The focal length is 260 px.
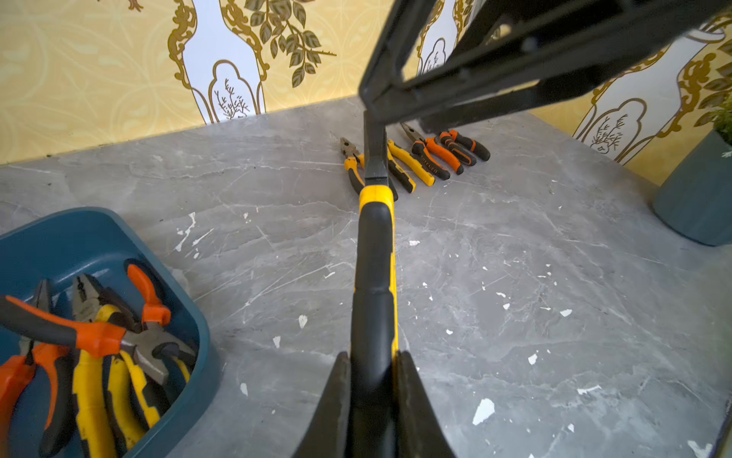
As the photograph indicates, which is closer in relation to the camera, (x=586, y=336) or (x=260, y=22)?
(x=586, y=336)

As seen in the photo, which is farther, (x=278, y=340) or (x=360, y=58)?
(x=360, y=58)

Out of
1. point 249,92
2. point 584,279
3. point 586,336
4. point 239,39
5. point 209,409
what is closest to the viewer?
point 209,409

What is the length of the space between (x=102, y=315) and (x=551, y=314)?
453mm

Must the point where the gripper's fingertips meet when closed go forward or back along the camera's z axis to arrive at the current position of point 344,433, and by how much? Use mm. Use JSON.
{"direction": "back", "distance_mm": 42}

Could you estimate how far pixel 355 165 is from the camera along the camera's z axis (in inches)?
16.21

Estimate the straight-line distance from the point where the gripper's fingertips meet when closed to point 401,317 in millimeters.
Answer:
193

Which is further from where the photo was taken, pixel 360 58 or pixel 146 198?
pixel 360 58

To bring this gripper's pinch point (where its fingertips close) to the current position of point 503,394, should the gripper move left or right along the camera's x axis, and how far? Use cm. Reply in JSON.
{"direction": "right", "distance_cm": 12.6}

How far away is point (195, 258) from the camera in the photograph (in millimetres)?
307

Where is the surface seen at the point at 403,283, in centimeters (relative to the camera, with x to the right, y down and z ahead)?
(4.2, 6.9, 30.6)

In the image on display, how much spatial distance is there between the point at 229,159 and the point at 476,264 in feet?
1.36

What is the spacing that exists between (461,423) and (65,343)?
0.32 meters

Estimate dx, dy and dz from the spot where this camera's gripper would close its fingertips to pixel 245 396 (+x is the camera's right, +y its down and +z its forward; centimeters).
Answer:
(-10.8, 9.4, 13.0)

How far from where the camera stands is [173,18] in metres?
0.41

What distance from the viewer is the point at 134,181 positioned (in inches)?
14.95

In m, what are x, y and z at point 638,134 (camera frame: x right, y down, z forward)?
(0.555, -0.167, 0.523)

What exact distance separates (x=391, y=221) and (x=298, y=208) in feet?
0.98

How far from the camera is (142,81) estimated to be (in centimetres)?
43.2

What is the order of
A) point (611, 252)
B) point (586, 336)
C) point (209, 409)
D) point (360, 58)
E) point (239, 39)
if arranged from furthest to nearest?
point (360, 58) → point (239, 39) → point (611, 252) → point (586, 336) → point (209, 409)

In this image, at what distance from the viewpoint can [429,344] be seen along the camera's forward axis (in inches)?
10.36

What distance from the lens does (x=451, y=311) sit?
287 mm

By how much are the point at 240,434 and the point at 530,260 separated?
365 mm

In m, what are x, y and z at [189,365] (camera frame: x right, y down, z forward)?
(-0.154, 0.116, 0.220)

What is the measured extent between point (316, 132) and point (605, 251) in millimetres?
500

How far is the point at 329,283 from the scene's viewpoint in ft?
0.98

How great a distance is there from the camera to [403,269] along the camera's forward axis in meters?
0.32
